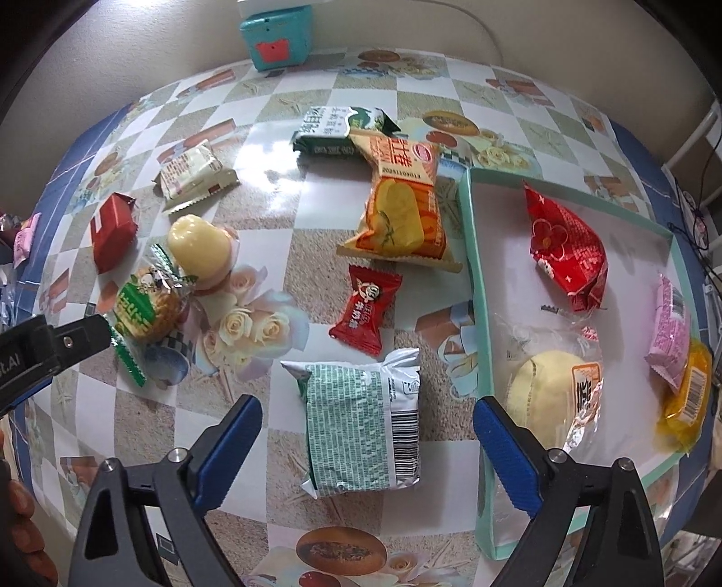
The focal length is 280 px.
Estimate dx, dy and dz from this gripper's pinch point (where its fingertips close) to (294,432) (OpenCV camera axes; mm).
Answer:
(-40, 26, 9)

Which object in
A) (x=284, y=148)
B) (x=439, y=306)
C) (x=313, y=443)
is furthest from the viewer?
(x=284, y=148)

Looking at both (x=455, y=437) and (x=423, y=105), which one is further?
(x=423, y=105)

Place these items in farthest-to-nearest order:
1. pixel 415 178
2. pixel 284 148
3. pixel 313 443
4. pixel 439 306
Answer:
1. pixel 284 148
2. pixel 439 306
3. pixel 415 178
4. pixel 313 443

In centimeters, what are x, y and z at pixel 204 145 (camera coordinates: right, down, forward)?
(-13.7, -14.7, 17.3)

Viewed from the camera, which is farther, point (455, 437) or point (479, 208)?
point (479, 208)

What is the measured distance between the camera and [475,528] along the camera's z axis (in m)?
0.122

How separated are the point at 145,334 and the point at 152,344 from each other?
0.024m

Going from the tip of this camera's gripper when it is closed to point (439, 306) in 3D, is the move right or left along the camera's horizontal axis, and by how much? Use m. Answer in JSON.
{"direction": "right", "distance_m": 0.041}

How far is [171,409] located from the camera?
0.138m

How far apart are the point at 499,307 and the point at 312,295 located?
0.112 m

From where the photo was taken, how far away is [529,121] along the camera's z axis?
0.210m

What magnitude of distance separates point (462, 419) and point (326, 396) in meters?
0.078

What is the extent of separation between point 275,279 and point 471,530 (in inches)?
7.72

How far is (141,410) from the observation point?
0.447 feet

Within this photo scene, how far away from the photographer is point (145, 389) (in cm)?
14.0

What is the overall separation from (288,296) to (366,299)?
49 mm

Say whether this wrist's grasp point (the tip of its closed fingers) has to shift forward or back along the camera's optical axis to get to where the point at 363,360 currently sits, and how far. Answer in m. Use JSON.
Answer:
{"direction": "forward", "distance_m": 0.019}

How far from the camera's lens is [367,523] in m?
0.125

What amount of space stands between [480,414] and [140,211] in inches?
11.66

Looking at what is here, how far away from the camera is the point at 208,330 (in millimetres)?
151

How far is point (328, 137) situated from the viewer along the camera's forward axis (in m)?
0.162

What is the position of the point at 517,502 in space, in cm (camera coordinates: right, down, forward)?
(4.5, 5.5, 6.0)

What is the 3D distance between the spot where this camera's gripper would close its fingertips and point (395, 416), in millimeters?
20

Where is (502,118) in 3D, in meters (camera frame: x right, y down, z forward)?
(0.143, -0.208, 0.207)

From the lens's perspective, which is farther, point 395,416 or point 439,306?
point 439,306

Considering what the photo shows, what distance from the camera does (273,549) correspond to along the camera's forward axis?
118 mm
